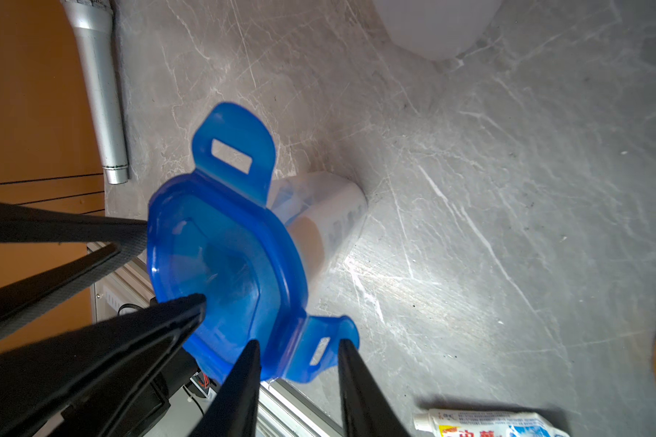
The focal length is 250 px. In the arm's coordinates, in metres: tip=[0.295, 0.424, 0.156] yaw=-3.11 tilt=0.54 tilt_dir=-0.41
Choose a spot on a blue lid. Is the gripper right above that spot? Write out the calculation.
Blue lid: pixel (221, 248)
Where the gripper would land: (301, 352)
Gap right in the picture ≈ -0.031 m
Gap up in the picture ≈ 0.037 m
Picture right, in the arm's axes = (cos(yaw), sin(yaw)) = (cos(-3.11), sin(-3.11)) = (-1.000, -0.032)
Picture up, in the arm's axes = (-sin(yaw), cos(yaw)) = (0.032, -1.000)
Move = gap right * picture right + gap up * picture up = -0.031 * (-1.000, -0.032) + 0.037 * (0.032, -1.000) = (0.032, -0.036) m
New position = tip + move = (0.295, 0.424) + (0.032, -0.036) = (0.327, 0.388) m
Length of the move = sqrt(0.032^2 + (-0.036)^2) = 0.048 m
Lined up (within 0.02 m)? 0.048 >= 0.02, so no
